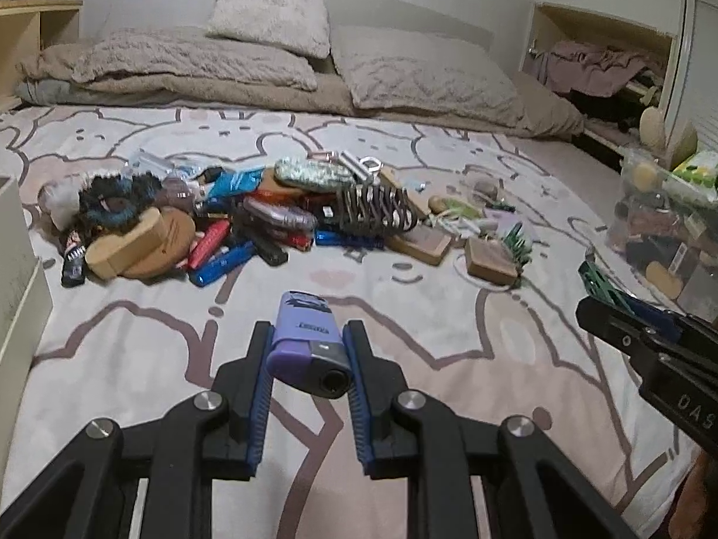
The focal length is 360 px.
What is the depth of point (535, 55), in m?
1.300
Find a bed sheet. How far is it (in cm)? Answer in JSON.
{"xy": [126, 348], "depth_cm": 24.3}
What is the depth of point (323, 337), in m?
0.105
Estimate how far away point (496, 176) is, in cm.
70.4
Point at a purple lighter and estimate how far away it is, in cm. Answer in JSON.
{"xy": [308, 358], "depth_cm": 9.1}
